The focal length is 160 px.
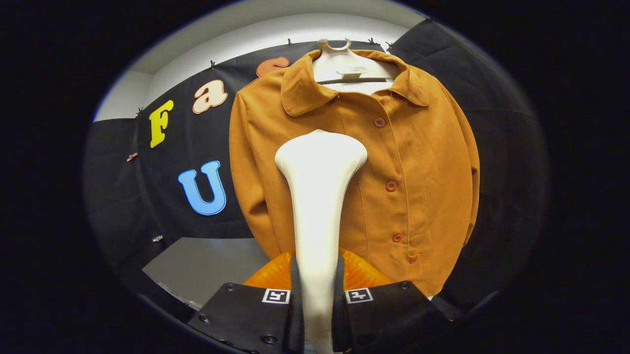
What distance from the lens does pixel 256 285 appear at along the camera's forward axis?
0.073 meters

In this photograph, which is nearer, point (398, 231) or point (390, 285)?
point (390, 285)

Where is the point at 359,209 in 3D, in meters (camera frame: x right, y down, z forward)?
(0.058, 0.042, 0.223)

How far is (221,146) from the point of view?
2.318ft

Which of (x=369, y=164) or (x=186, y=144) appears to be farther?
(x=186, y=144)

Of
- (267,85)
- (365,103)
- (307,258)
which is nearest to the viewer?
(307,258)

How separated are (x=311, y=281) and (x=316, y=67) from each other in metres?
0.305

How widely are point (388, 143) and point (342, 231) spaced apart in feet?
0.525

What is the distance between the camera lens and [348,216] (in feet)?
0.743

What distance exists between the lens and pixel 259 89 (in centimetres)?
20.9

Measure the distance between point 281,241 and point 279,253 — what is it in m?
0.030

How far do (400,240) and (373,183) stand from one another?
12.1 centimetres

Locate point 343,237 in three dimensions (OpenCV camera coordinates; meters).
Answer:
(0.038, 0.094, 0.231)

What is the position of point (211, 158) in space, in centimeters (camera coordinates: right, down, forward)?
(-56.4, -15.2, 70.8)

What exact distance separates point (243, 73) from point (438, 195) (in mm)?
1063

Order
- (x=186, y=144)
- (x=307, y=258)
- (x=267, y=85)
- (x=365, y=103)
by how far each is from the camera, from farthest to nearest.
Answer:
(x=186, y=144) > (x=267, y=85) > (x=365, y=103) > (x=307, y=258)

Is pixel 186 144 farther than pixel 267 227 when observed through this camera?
Yes

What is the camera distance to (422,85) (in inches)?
7.09

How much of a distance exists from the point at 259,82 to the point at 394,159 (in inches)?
10.28

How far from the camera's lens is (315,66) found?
18.8 cm

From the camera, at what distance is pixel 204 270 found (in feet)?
0.876

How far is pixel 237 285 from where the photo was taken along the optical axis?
0.063 m

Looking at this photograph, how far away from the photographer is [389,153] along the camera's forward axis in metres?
0.203
